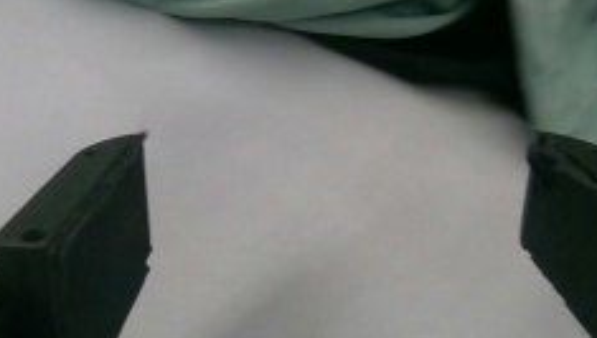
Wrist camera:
**Question:** Give me the range from the camera to point (64, 47).
[1] 0.196 m
[2] 0.105 m
**Answer:** [1]

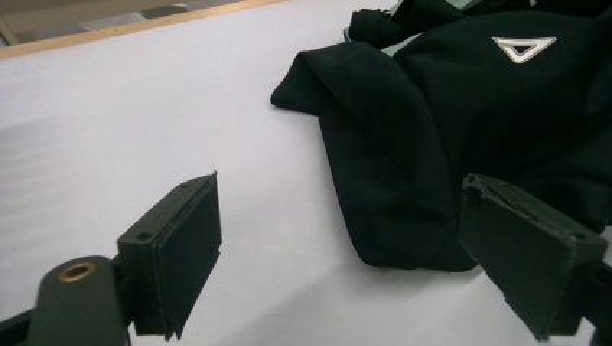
**Question:** Give me the range from the camera to point (31, 90).
[1] 0.157 m
[2] 0.266 m
[3] 0.451 m
[4] 0.092 m
**Answer:** [2]

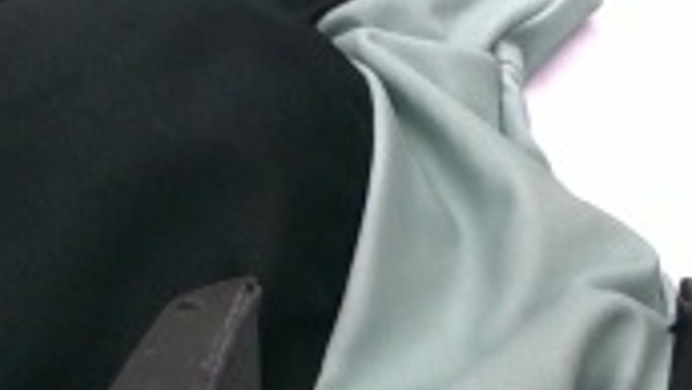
**Question:** Give me the range from the camera to point (183, 22).
[1] 0.355 m
[2] 0.246 m
[3] 0.171 m
**Answer:** [3]

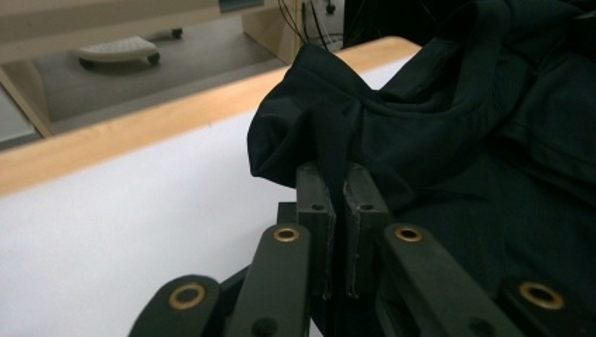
**Question:** Give me the range from the camera to point (328, 38).
[1] 0.426 m
[2] 3.889 m
[3] 1.861 m
[4] 0.890 m
**Answer:** [3]

